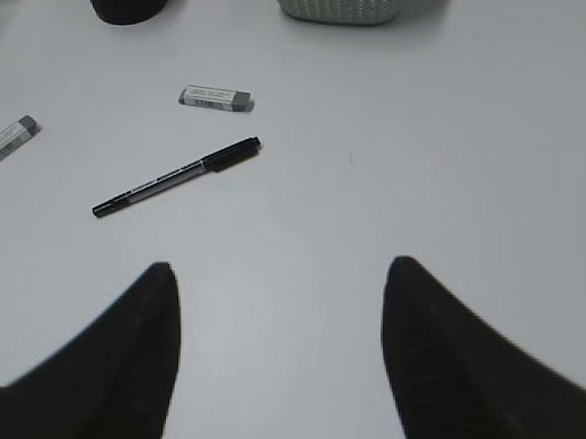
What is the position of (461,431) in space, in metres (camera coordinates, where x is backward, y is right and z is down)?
(-0.079, 0.023, 0.029)

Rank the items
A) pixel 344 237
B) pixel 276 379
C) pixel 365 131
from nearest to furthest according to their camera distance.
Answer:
1. pixel 276 379
2. pixel 344 237
3. pixel 365 131

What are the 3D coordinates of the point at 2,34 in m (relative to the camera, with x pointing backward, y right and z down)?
(-0.546, -0.290, -0.185)

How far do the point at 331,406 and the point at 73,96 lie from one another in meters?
0.347

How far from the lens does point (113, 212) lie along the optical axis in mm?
417

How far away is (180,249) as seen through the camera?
394 mm

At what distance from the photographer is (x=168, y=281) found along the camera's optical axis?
10.9 cm

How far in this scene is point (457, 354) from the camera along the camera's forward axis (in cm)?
8.3

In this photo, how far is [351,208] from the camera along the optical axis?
15.71 inches

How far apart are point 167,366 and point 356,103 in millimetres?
371

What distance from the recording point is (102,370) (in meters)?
0.079

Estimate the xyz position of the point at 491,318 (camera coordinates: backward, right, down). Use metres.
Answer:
(-0.348, 0.122, 0.061)

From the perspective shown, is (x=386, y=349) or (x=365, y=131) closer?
(x=386, y=349)

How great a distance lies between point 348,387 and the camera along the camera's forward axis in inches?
13.17

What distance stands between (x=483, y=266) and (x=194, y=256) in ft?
0.639

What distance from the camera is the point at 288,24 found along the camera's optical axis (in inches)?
20.19

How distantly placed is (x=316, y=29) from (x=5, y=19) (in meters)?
0.322

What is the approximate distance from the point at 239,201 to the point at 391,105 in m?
0.148

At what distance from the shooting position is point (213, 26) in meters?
0.521

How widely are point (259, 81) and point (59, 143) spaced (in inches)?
6.91

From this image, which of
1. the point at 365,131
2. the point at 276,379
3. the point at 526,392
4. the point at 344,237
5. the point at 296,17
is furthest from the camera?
the point at 296,17

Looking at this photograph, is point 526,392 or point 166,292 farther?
point 166,292

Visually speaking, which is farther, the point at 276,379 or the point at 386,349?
the point at 276,379
